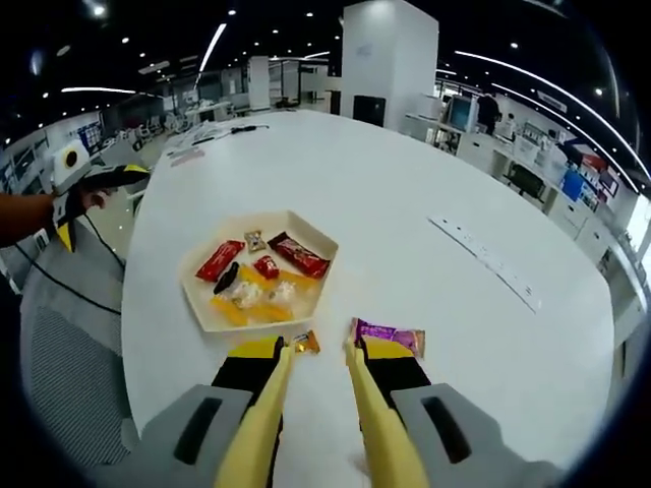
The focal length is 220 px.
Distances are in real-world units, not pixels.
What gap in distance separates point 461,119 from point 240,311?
248.1 centimetres

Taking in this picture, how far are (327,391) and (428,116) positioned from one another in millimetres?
2744

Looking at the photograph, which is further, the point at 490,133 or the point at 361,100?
the point at 490,133

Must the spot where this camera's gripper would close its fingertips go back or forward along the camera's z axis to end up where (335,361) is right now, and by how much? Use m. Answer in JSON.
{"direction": "forward", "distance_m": 0.075}

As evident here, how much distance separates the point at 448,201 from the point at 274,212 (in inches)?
16.33

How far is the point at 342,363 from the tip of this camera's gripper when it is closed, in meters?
0.101

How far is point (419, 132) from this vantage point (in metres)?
2.655

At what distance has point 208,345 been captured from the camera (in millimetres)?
205

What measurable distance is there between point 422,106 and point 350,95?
3.823 ft

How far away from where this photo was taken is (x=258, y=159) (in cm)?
62.6

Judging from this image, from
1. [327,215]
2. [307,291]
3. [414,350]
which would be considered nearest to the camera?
[414,350]

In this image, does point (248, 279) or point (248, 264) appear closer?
point (248, 279)

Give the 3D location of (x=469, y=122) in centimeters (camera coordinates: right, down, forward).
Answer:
(144.1, -121.1, 149.2)

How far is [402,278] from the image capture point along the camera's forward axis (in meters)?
0.289

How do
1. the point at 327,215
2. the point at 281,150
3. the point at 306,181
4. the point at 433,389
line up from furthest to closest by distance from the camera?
1. the point at 281,150
2. the point at 306,181
3. the point at 327,215
4. the point at 433,389

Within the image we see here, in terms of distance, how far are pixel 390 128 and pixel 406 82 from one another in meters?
0.738

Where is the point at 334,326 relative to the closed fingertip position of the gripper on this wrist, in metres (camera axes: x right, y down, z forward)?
(0.002, 0.038, 0.107)

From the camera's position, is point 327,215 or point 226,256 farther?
point 327,215

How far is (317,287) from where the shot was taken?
9.77 inches

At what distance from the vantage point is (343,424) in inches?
5.95

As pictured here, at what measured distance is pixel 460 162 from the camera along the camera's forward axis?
75.0 cm

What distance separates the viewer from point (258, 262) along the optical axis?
0.280 meters

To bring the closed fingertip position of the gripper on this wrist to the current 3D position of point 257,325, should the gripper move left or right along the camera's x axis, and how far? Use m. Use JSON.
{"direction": "left", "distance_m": 0.076}

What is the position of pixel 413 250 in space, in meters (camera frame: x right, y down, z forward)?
(0.148, 0.008, 0.331)

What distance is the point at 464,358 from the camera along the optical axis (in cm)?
19.2

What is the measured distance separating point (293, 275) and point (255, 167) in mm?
436

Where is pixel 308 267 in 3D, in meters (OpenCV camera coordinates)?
(-0.018, 0.029, 0.275)
